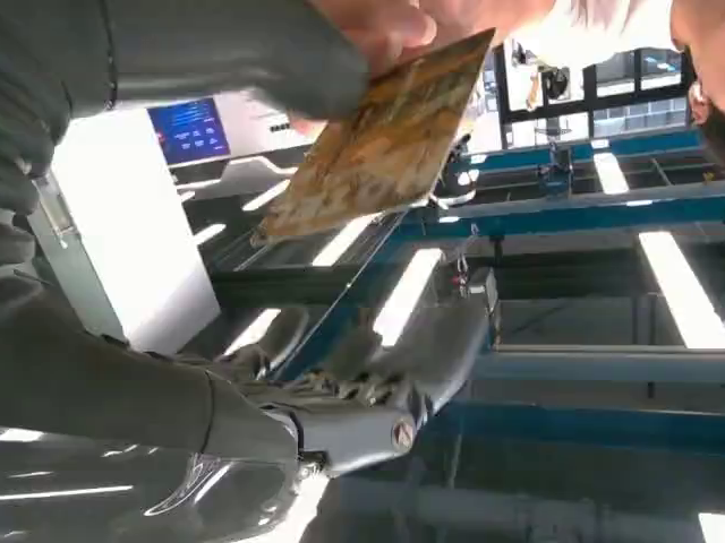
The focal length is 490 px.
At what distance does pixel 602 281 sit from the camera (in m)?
3.136

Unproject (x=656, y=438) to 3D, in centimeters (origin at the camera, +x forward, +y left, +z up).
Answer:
(198.9, -121.6, -69.1)

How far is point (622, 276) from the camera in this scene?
10.167 ft

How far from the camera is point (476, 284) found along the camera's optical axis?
2.205 meters

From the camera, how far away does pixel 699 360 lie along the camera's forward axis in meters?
2.039

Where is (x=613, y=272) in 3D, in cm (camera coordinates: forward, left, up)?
(312.3, -161.7, -0.4)

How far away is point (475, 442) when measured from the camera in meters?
2.261

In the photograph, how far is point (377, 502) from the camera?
84.50 inches

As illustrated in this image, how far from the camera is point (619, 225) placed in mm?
3646

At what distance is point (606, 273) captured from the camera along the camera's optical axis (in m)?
3.134

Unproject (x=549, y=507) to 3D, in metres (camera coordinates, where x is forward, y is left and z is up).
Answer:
(1.915, -0.744, -0.938)

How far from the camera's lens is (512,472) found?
82.17 inches

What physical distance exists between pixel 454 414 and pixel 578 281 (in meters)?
1.445
